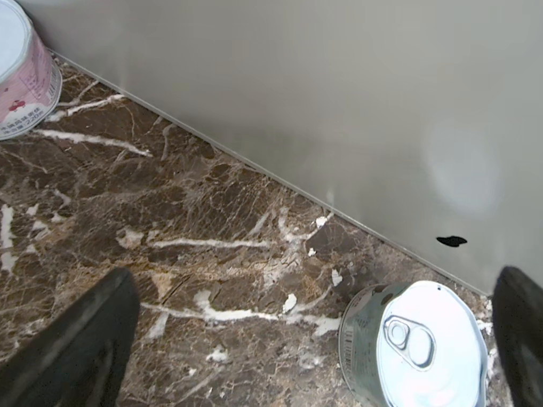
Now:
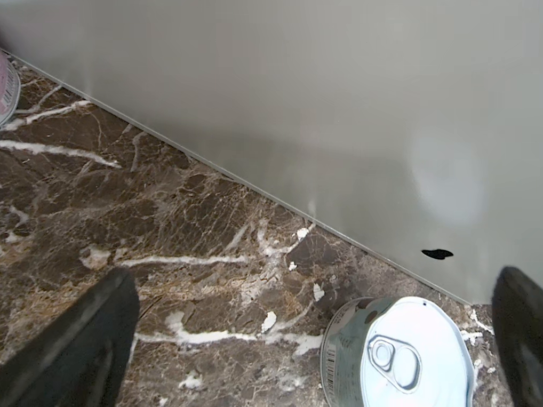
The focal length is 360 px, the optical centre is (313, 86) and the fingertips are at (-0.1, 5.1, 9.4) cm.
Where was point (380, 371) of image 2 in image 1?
[395, 349]
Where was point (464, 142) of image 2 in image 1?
[476, 129]
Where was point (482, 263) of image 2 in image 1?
[498, 253]
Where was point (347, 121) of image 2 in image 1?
[363, 111]
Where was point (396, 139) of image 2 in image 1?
[409, 132]
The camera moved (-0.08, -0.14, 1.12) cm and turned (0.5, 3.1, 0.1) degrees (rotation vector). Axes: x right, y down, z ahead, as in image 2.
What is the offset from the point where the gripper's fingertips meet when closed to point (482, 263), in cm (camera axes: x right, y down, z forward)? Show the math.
Match in image 1: (498, 253)
Lens distortion: small, but non-square pixels can throw off triangulation
Estimated depth ≈ 21.6 cm
Right of the camera ≈ 10.2 cm
Down from the camera ≈ 9.9 cm
Offset = (right, down, depth) - fingertips = (10.2, 9.9, 21.6) - (-0.1, 5.1, 9.4) = (10.3, 4.8, 12.2) cm
Between the fingers? no
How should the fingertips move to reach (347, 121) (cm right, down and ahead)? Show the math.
Match in image 1: (363, 111)
Lens distortion: small
Without the rotation = (363, 111) rotated by (-0.5, -3.1, -0.1) degrees = (343, 114)
Parallax in y = 114 - 121 = -7 px, too small to triangulate
Estimated depth ≈ 15.7 cm
Right of the camera = (x - centre x) × depth / focal length = (347 - 313) × 15.7 / 360 = 1.5 cm
Down from the camera = (y - centre y) × depth / focal length = (121 - 86) × 15.7 / 360 = 1.5 cm
Offset = (right, down, depth) - fingertips = (1.5, 1.5, 15.7) - (-0.1, 5.1, 9.4) = (1.6, -3.6, 6.3) cm
Between the fingers? no
